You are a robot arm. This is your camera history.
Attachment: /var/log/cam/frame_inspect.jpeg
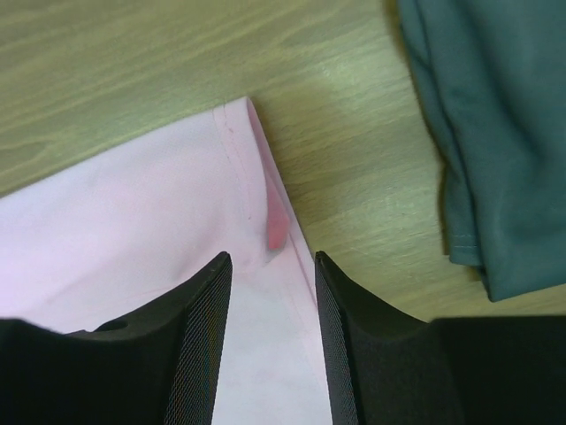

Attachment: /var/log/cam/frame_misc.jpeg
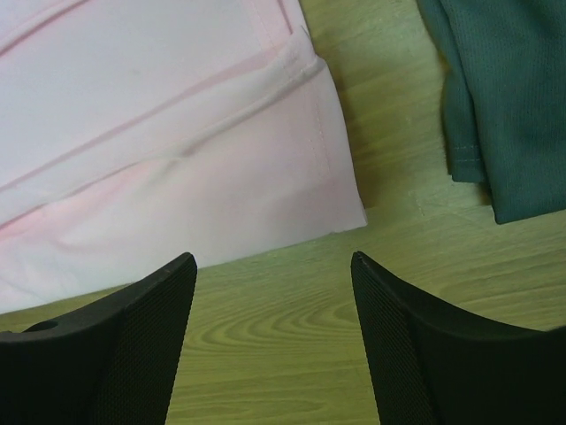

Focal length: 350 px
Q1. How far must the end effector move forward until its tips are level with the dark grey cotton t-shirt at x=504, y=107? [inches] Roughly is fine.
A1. Around 2 in forward.

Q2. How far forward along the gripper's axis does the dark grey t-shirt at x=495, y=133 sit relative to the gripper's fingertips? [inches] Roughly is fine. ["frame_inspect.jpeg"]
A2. Roughly 2 in.

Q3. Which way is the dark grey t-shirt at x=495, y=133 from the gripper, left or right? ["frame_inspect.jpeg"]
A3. Right, no doubt.

